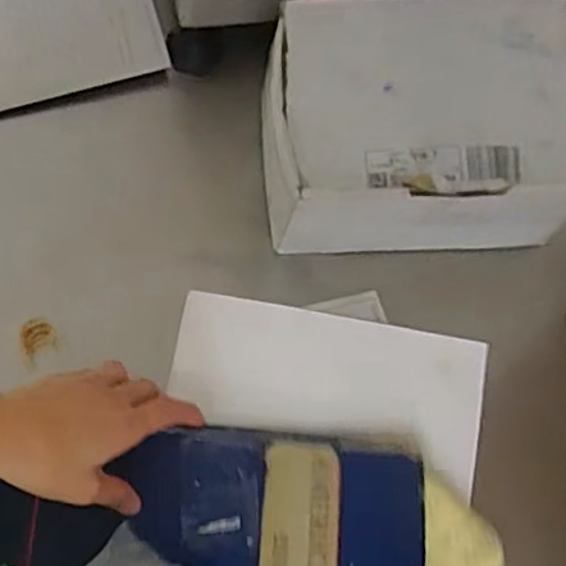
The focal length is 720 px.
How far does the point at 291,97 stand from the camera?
1.624 ft

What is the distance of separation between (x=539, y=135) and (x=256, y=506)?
29.7cm

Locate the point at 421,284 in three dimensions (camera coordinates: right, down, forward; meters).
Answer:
(0.101, 0.004, 0.556)

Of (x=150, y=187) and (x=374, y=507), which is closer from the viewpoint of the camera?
(x=374, y=507)

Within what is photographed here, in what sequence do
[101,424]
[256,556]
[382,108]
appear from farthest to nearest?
1. [382,108]
2. [256,556]
3. [101,424]

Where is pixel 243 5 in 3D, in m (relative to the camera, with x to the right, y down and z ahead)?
(-0.030, -0.194, 0.541)

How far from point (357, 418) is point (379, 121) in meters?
0.200

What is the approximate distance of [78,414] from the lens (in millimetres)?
376

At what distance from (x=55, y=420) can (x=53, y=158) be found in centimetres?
26.5

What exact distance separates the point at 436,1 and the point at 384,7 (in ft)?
0.110

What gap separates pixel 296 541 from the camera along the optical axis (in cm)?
43.3

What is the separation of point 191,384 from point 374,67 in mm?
244

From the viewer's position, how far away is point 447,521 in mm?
450

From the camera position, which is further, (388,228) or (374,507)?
(388,228)

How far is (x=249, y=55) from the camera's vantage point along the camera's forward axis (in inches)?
22.55

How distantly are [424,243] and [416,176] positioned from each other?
8.8 cm

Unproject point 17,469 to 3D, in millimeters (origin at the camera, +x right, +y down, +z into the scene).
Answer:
(-139, 97, 353)

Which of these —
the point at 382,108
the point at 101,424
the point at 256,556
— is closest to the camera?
the point at 101,424

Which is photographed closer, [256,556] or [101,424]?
[101,424]

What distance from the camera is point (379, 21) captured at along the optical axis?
50.6cm

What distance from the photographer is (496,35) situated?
0.514m

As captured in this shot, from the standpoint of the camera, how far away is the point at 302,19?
0.498m

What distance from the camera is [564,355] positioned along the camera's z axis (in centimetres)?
55.0
